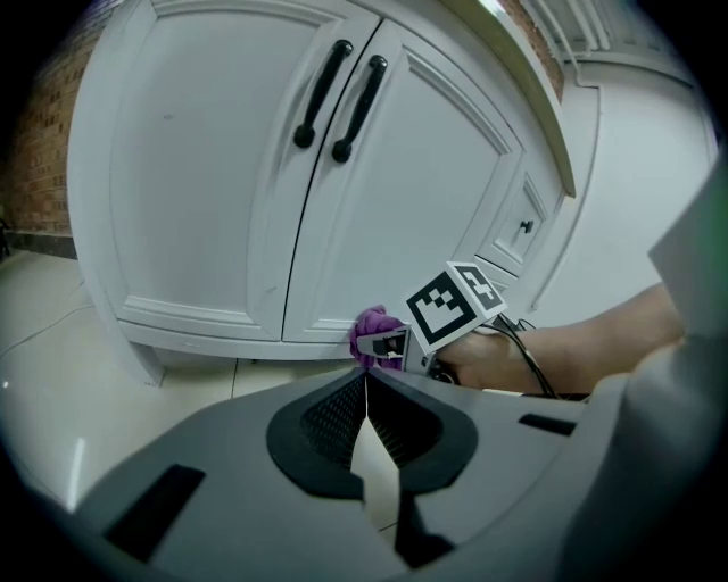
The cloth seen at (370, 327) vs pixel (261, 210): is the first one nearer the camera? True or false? false
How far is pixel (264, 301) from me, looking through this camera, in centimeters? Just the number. 20.1
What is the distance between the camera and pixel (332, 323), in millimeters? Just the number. 262
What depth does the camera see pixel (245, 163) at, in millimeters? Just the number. 118
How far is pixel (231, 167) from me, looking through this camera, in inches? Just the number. 4.5
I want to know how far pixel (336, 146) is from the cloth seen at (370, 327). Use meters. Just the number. 0.226
